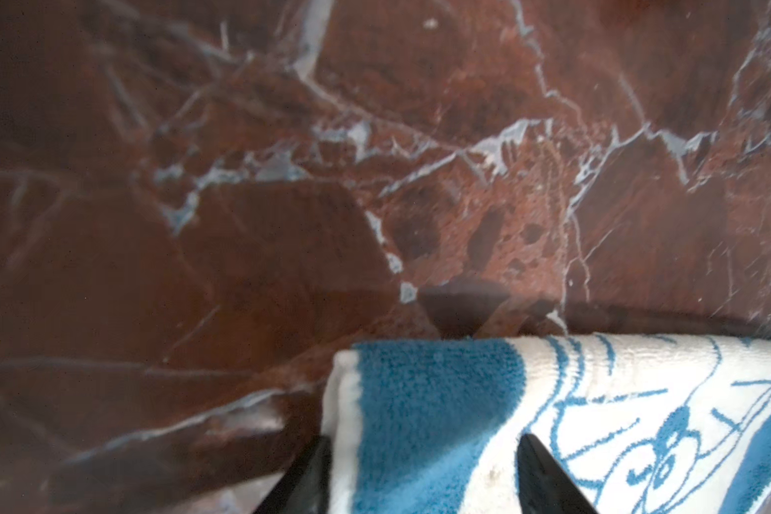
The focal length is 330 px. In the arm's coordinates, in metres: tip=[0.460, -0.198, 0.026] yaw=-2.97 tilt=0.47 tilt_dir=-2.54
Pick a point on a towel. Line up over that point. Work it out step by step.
Towel: at (675, 422)
Going straight down, the gripper lands at: (420, 456)
Offset right in the image ≈ 0.153 m
Offset up in the image ≈ -0.050 m, after correcting for the viewing angle (in raw pixels, the point is above the landing spot)
Image right, in the arm's axes = (cos(yaw), sin(yaw)) = (cos(-2.97), sin(-2.97)) = (-0.985, -0.171)
Image up, in the arm's axes = (-sin(yaw), cos(yaw)) = (0.171, -0.985)
Move = offset right × image right + offset up × image up = 0.153 × (-0.985, -0.171) + (-0.050) × (0.171, -0.985) = (-0.159, 0.023) m
New position = tip + move = (0.460, -0.198) + (-0.159, 0.023) = (0.301, -0.175) m
Length of the move = √((-0.159)² + 0.023²) = 0.161 m
Lined up already (within 0.02 m)? 0.161 ≥ 0.02, so no
